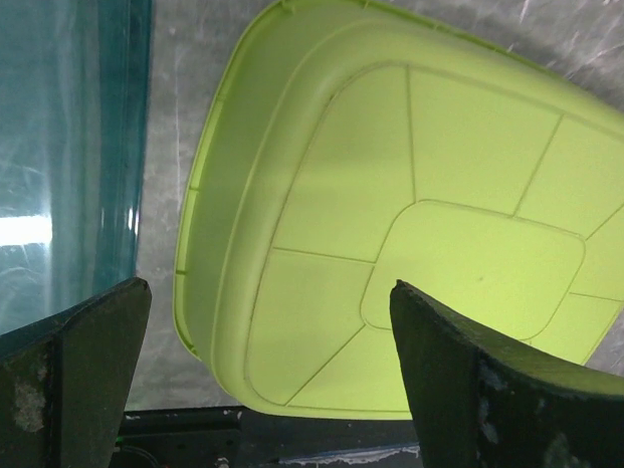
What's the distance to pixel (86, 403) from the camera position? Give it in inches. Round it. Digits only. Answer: 4
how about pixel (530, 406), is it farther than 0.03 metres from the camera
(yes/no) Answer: yes
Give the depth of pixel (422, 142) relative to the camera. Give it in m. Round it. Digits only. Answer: 0.23
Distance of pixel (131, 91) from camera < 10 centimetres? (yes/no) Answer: no
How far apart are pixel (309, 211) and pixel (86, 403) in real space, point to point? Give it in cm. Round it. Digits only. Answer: 14
